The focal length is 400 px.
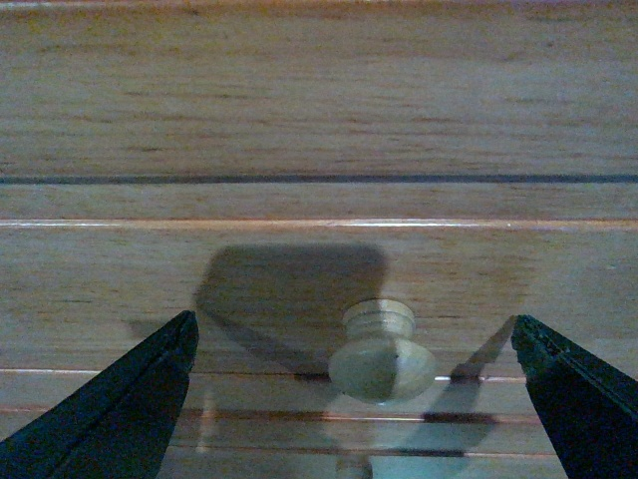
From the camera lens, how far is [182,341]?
0.087 metres

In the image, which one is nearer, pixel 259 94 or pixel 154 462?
pixel 259 94

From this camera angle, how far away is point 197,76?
2.41 inches

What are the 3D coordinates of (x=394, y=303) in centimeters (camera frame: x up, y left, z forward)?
(-1.4, -1.8, 9.5)

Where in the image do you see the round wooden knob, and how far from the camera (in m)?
(382, 355), 0.085 m

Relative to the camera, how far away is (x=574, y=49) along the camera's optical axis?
0.058m

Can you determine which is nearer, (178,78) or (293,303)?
(178,78)

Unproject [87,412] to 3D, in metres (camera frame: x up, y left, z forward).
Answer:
(-0.028, 0.039, 0.066)

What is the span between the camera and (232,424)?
15.5 centimetres

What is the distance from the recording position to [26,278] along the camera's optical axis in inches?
3.77

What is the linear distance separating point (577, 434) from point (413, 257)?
0.159ft

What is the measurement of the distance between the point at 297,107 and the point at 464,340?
3.08 inches

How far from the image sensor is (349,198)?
75 millimetres

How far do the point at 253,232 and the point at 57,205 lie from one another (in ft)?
0.130

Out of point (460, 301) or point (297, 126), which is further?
point (460, 301)

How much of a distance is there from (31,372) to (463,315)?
13.4 cm

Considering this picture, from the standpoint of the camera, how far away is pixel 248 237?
0.271 feet

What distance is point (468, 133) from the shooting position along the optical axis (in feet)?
0.217
